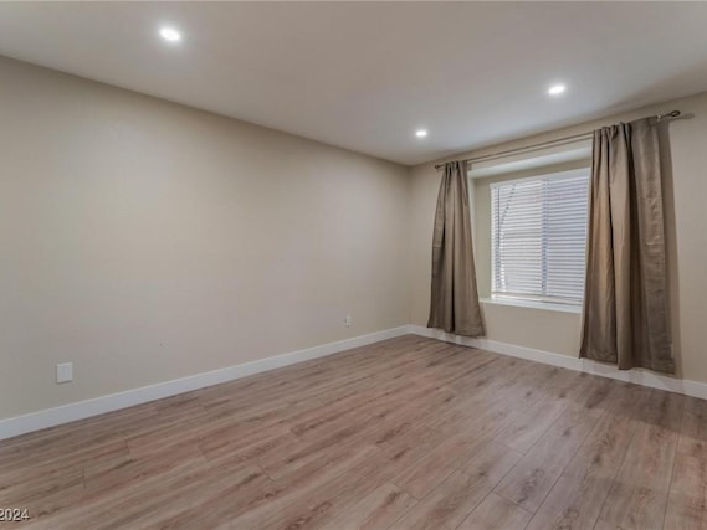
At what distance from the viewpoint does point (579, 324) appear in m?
3.37

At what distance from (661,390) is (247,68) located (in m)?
4.28

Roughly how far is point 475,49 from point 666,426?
2877 mm

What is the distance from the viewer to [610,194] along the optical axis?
3041mm

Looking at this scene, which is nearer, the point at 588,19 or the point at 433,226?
the point at 588,19

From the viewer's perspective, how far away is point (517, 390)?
9.49 ft

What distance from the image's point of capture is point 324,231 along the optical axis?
396 cm

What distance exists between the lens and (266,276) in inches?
136

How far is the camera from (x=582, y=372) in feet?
10.8

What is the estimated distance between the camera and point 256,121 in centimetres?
326

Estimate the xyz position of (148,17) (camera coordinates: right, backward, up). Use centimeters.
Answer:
(-114, -184, 138)

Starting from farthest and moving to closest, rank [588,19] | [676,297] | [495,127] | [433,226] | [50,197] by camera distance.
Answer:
[433,226]
[495,127]
[676,297]
[50,197]
[588,19]

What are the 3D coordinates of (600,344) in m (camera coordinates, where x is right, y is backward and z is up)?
(2.37, -3.14, -0.76)

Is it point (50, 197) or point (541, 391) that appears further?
point (541, 391)

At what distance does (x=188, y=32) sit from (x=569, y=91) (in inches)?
111

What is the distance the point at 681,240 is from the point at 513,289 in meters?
1.77

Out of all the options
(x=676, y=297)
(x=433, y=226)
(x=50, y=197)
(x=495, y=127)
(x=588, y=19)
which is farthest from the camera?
(x=433, y=226)

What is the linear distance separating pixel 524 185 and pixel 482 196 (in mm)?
545

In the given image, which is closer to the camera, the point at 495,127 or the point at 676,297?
the point at 676,297

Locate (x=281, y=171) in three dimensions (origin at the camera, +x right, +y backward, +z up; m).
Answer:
(-0.78, -3.55, 1.01)

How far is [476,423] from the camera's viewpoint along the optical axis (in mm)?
2322

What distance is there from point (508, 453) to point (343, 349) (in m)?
2.41

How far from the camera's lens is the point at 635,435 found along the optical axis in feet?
7.08
